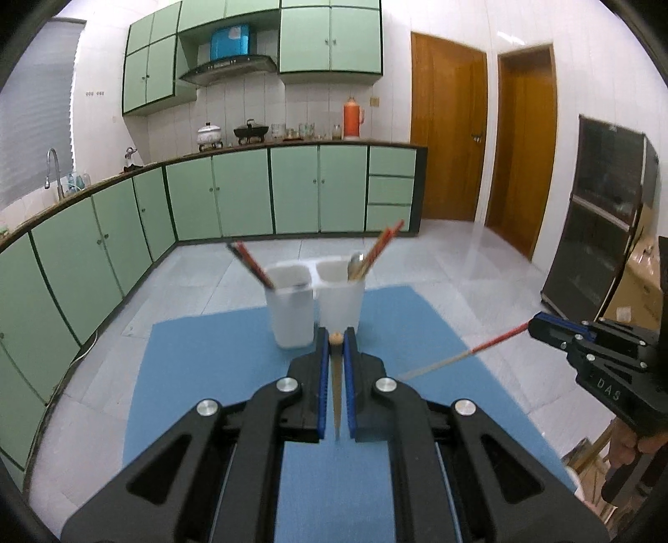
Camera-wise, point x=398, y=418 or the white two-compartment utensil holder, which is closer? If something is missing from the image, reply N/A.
point x=398, y=418
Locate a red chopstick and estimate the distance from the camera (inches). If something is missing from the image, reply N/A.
x=251, y=263, 11.2 inches
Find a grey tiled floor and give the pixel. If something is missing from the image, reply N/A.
x=438, y=259
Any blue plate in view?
No.
